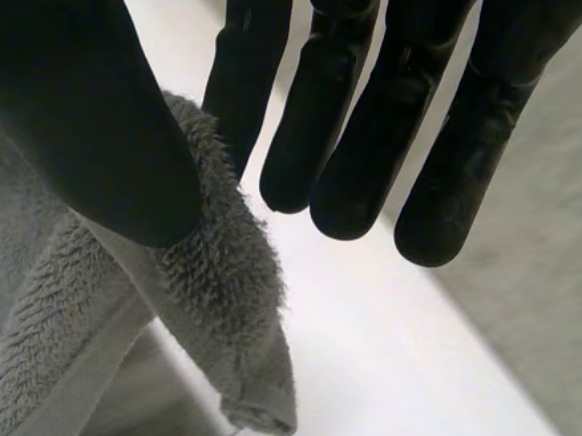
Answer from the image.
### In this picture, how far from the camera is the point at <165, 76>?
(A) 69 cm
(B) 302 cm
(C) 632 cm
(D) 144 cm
A

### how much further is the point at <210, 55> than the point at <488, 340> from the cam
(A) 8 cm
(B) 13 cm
B

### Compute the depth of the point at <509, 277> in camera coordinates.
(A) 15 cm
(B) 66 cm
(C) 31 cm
B

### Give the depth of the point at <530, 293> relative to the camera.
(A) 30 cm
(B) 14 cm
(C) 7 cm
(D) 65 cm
D

